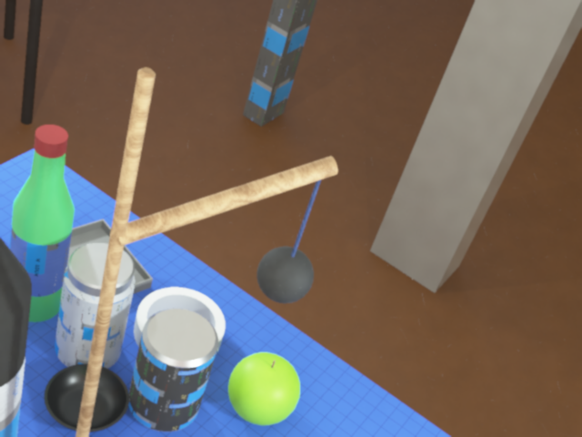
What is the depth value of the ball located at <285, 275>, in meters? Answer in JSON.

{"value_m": 0.705}

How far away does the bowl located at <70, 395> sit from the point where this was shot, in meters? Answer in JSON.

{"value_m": 0.934}

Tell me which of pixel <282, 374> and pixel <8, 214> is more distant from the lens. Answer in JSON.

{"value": "pixel <8, 214>"}

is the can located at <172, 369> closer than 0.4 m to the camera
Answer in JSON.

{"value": false}

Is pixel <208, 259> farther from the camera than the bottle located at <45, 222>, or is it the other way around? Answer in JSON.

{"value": "pixel <208, 259>"}

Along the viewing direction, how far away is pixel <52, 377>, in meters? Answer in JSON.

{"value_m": 0.924}

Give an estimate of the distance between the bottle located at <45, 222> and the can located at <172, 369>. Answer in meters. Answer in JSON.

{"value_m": 0.193}

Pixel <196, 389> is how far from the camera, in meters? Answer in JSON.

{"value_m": 0.901}

